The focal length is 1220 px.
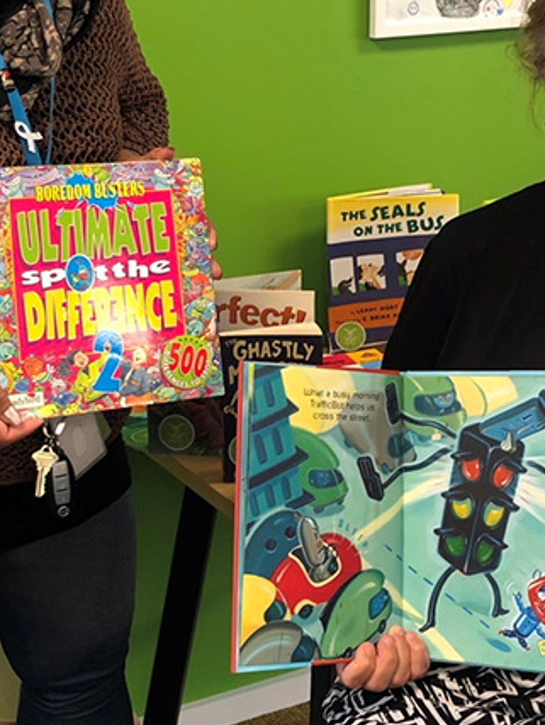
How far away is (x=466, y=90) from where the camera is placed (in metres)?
2.38

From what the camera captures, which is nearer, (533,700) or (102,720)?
(533,700)

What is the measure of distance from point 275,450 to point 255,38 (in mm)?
987

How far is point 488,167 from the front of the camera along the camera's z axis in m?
2.46

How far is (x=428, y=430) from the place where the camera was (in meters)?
1.40

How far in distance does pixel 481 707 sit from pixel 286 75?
1197 mm

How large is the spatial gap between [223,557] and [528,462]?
3.78 feet

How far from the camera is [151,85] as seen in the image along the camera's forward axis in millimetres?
1661

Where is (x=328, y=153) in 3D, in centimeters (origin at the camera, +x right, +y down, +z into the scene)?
(10, -39, 225)

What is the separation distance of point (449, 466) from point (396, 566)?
13 centimetres

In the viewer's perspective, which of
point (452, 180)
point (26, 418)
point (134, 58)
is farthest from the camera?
point (452, 180)

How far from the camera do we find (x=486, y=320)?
1.47 meters

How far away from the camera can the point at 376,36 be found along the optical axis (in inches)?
87.1

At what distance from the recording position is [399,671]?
140cm

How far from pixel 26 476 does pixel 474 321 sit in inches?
22.3

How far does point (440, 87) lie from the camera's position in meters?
2.34

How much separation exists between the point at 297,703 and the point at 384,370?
1.27 m

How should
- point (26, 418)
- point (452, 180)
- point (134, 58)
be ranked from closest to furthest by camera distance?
point (26, 418), point (134, 58), point (452, 180)

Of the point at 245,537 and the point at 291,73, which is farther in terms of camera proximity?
the point at 291,73

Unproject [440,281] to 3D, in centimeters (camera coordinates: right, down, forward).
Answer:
(21, -10, 152)

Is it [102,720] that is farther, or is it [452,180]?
[452,180]

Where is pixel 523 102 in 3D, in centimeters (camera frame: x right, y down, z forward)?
(51, -53, 246)

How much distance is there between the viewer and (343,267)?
7.30 feet
